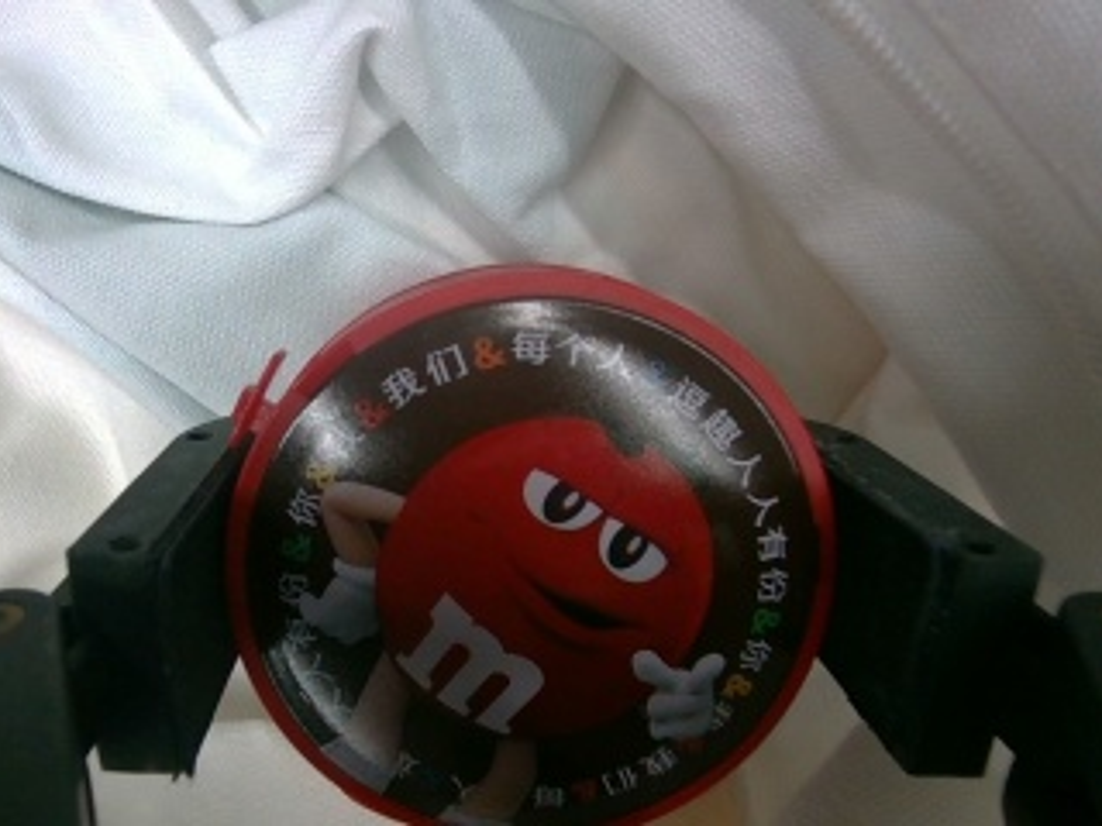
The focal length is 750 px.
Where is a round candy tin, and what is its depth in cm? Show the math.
Position in the image: (532, 524)
Endpoints: (232, 543), (831, 543)
Size in pixels = 831 - 232 = 599 px
Physical size ~ 5.5 cm
Depth = focal length * physical size / size in pixels = 750 * 5.5 / 599 = 6.9 cm
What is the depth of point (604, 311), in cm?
6.4
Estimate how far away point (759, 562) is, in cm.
6.7
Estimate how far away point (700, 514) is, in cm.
6.6
